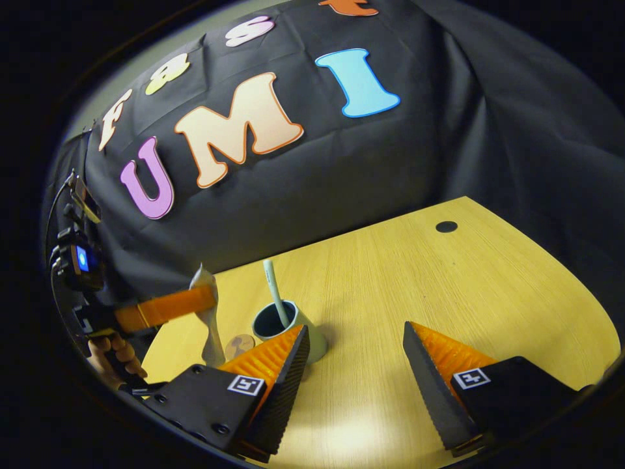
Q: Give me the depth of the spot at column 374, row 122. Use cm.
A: 48.7 cm
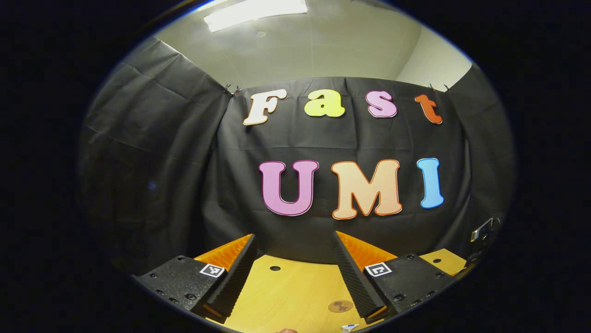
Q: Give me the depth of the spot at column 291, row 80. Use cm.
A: 99.5 cm
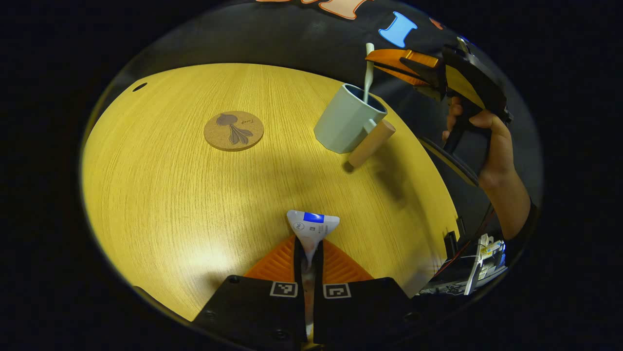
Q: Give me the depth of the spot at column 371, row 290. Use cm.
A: 5.7 cm
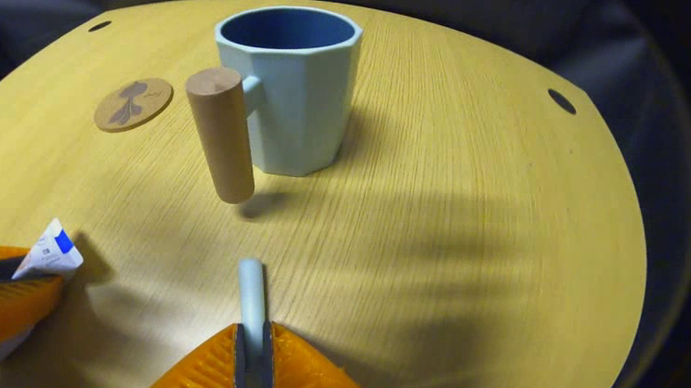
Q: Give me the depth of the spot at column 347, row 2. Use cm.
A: 44.4 cm
